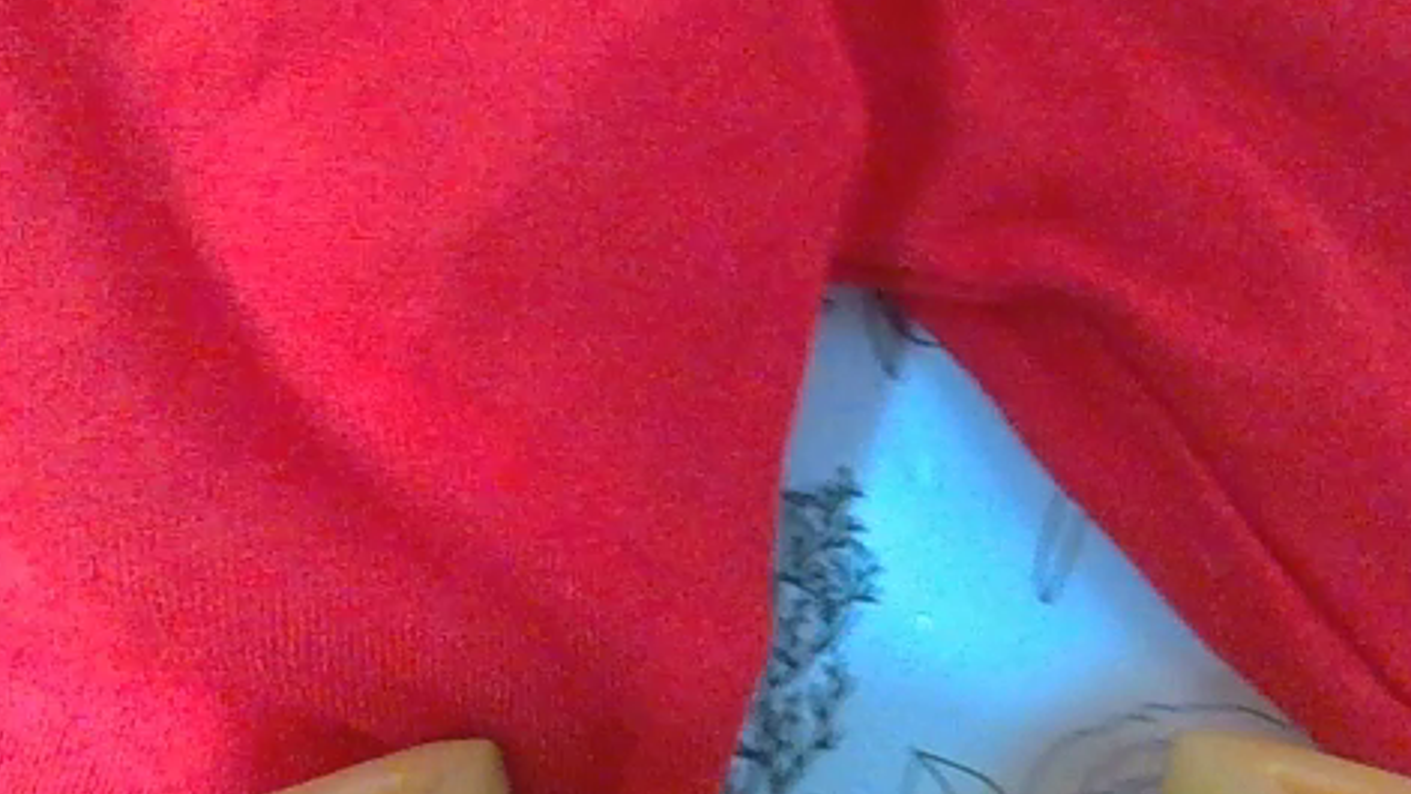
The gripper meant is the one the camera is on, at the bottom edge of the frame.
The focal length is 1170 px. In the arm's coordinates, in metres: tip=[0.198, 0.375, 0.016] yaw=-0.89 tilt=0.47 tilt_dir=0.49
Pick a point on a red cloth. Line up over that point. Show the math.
Red cloth: pixel (405, 46)
Where the gripper would land: (833, 775)
Error right in the picture ≈ -0.032 m
Error up in the picture ≈ 0.059 m
Picture right, in the arm's axes = (cos(yaw), sin(yaw)) = (cos(-0.89), sin(-0.89)) = (0.629, -0.777)
Picture up, in the arm's axes = (-sin(yaw), cos(yaw)) = (0.777, 0.629)
Move = error right · picture right + error up · picture up = -0.032 · (0.629, -0.777) + 0.059 · (0.777, 0.629) = (0.026, 0.062) m
Goal = tip + move = (0.198, 0.375) + (0.026, 0.062) = (0.224, 0.437) m
Distance to move = √(0.026² + 0.062²) = 0.067 m
Lined up before moving (within 0.02 m)? 0.067 ≥ 0.02, so no
